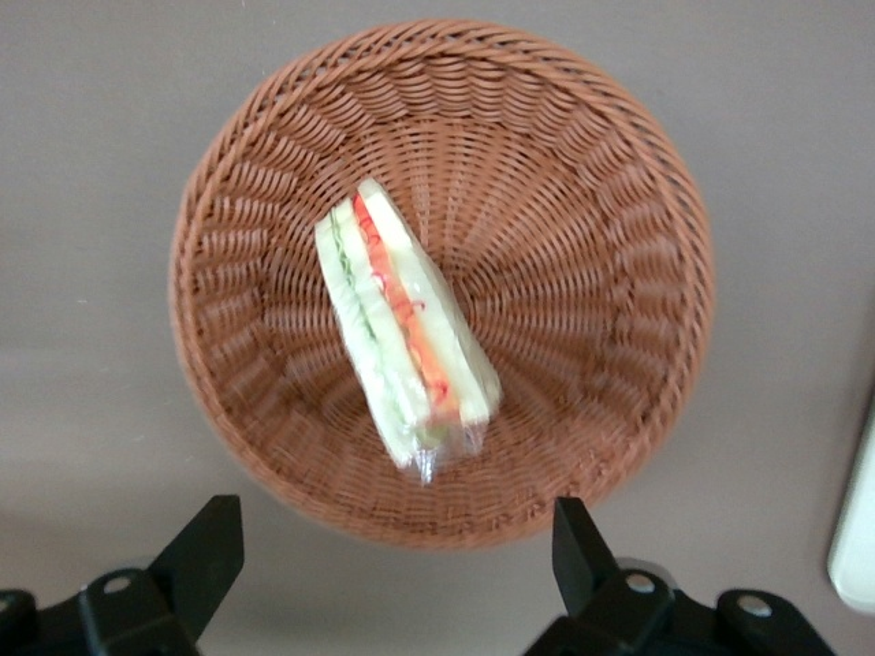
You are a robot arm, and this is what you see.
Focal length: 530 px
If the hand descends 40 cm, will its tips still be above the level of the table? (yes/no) no
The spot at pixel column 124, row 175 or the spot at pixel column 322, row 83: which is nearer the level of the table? the spot at pixel column 124, row 175
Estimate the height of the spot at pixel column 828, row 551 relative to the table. 0.0 cm
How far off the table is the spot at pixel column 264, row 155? 4.3 cm
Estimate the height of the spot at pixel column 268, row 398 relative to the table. 2.6 cm
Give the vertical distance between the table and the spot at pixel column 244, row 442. 5.4 cm
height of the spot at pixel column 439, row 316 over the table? 9.6 cm
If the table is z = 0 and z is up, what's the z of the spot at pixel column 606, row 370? 2.0 cm
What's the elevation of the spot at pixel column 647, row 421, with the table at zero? 5.5 cm
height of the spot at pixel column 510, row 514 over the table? 4.7 cm
